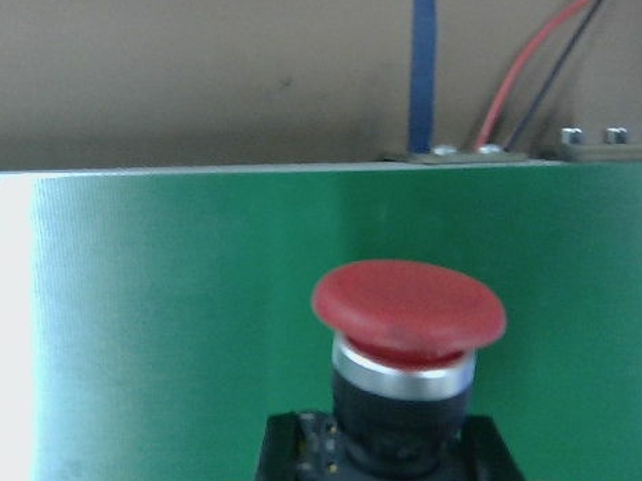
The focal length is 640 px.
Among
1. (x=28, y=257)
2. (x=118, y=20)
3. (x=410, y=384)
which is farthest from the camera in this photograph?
(x=118, y=20)

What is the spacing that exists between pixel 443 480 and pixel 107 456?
0.124m

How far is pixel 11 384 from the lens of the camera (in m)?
0.206

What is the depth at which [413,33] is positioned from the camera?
259mm

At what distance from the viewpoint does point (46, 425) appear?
208mm

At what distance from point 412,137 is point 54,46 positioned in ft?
0.486

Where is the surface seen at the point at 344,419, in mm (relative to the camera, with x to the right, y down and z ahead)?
(5, 38, 137)

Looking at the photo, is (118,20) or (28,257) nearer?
(28,257)

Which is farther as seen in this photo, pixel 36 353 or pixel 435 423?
pixel 36 353

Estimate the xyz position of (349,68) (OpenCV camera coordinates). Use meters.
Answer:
(0.012, -0.070, 0.260)

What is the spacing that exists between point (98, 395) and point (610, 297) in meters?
0.168

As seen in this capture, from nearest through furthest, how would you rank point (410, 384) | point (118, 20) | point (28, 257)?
1. point (410, 384)
2. point (28, 257)
3. point (118, 20)

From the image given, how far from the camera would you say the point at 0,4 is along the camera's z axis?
0.251 meters

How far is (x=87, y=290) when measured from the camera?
0.660 feet

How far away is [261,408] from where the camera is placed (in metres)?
0.211

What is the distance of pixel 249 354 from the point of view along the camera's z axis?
0.207 m

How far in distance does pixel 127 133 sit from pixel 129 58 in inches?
1.17

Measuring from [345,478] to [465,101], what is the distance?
0.585 feet

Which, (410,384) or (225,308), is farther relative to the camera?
(225,308)

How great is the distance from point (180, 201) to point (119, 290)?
34 mm

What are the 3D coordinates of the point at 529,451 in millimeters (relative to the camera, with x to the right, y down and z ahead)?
(70, 71, 216)

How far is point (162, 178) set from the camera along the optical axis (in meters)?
0.195

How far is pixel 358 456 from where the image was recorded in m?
0.135
